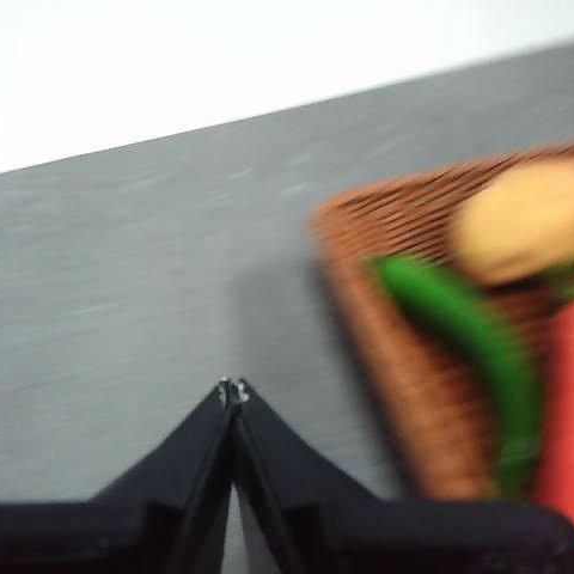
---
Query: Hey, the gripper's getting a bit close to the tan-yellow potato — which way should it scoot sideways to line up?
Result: right
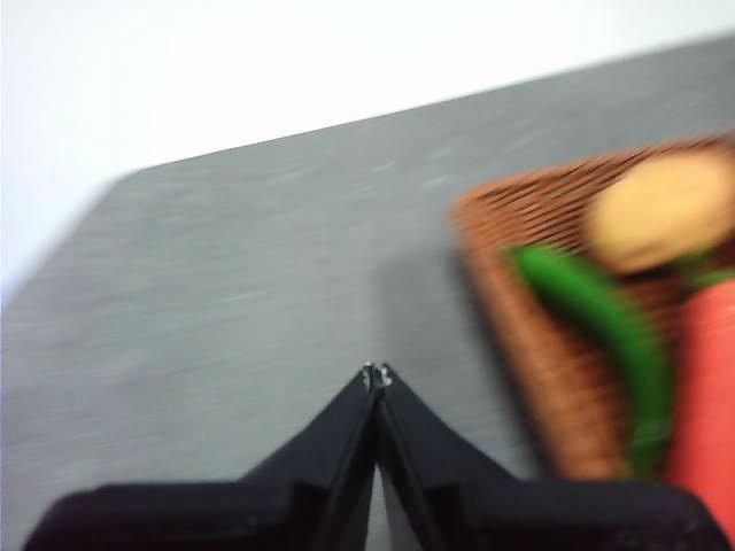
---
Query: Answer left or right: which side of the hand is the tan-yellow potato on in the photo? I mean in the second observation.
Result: right
